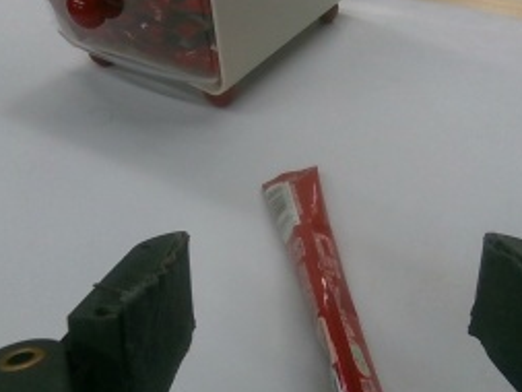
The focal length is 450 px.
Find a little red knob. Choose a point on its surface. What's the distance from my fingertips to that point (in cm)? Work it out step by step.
Where the fingertips would meet: pixel (327, 255), depth: about 11.2 cm
Little red knob: pixel (85, 5), depth: about 20.6 cm
Ahead = object depth - fingertip depth = 20.6 - 11.2 = 9.4 cm
Right of the fingertips: about -10.4 cm
Down from the fingertips: about -11.0 cm
Total distance = sqrt(ahead^2 + right^2 + down^2) = sqrt(9.4^2 + (-10.4)^2 + (-11.0)^2) = 17.8 cm
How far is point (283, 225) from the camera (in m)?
0.179
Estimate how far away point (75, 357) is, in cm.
6.7
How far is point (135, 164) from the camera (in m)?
0.221
